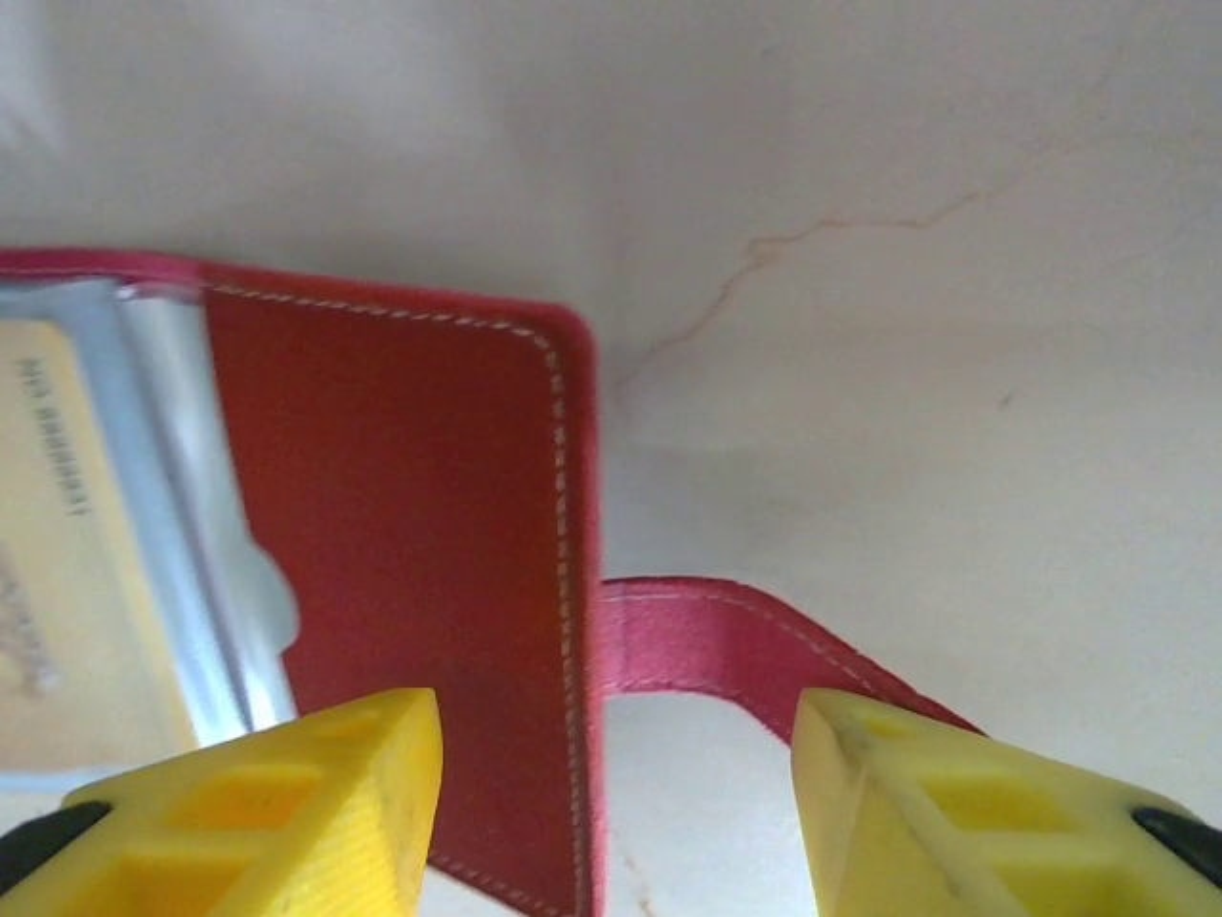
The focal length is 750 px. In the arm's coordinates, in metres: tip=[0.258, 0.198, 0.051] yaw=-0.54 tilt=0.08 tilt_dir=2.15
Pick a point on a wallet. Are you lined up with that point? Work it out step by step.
Wallet: at (413, 428)
Where the gripper would land: (630, 587)
Error right in the image ≈ -0.033 m
Error up in the image ≈ 0.027 m
Image right, in the arm's axes = (cos(yaw), sin(yaw)) = (cos(-0.54), sin(-0.54)) = (0.858, -0.514)
Image up, in the arm's axes = (-sin(yaw), cos(yaw)) = (0.514, 0.858)
Move = error right * image right + error up * image up = -0.033 * (0.858, -0.514) + 0.027 * (0.514, 0.858) = (-0.014, 0.040) m
Target = tip + move = (0.258, 0.198) + (-0.014, 0.040) = (0.244, 0.238) m
Distance to move = sqrt((-0.014)^2 + 0.040^2) = 0.042 m
Lined up (within 0.02 m)? 0.042 >= 0.02, so no
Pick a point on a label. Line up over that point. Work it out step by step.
Label: at (90, 698)
Where the gripper would land: (630, 587)
Error right in the image ≈ -0.095 m
Error up in the image ≈ -0.024 m
Image right, in the arm's axes = (cos(yaw), sin(yaw)) = (cos(-0.54), sin(-0.54)) = (0.858, -0.514)
Image up, in the arm's axes = (-sin(yaw), cos(yaw)) = (0.514, 0.858)
Move = error right * image right + error up * image up = -0.095 * (0.858, -0.514) + (-0.024) * (0.514, 0.858) = (-0.094, 0.028) m
Target = tip + move = (0.258, 0.198) + (-0.094, 0.028) = (0.164, 0.226) m
Distance to move = sqrt((-0.094)^2 + 0.028^2) = 0.098 m
Already lined up (within 0.02 m)? 0.098 >= 0.02, so no
